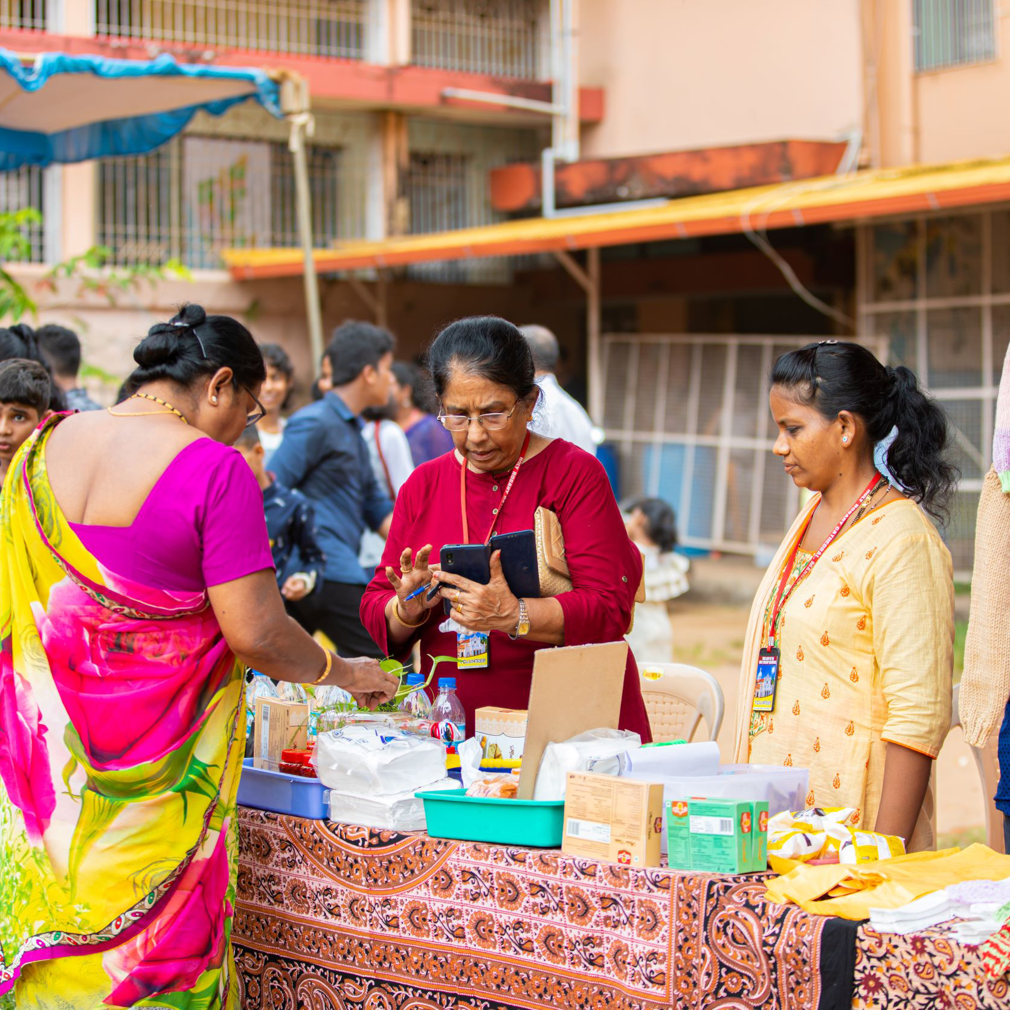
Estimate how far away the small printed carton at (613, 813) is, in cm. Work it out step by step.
Opposite edges: (564, 819), (662, 819)
Physical size ≈ 16.2 cm
Size in the image = 662 − 564 = 98 px
Focal length ≈ 1410 px
Depth = focal length × physical size / size in the image = 1410 × 16.2 / 98 = 233.1 cm
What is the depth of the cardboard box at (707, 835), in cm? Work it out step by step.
Opposite edges: (666, 835), (763, 835)
Physical size ≈ 15.4 cm
Size in the image = 763 − 666 = 97 px
Depth = focal length × physical size / size in the image = 1410 × 15.4 / 97 = 223.9 cm
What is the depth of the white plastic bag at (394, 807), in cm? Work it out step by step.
Opposite edges: (329, 800), (460, 786)
Physical size ≈ 24.7 cm
Size in the image = √((460 − 329)² + (800 − 786)²) = 132 px
Depth = focal length × physical size / size in the image = 1410 × 24.7 / 132 = 263.8 cm
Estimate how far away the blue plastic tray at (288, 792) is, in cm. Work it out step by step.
Opposite edges: (239, 782), (329, 801)
Physical size ≈ 18.4 cm
Size in the image = √((329 − 239)² + (801 − 782)²) = 92 px
Depth = focal length × physical size / size in the image = 1410 × 18.4 / 92 = 282.0 cm
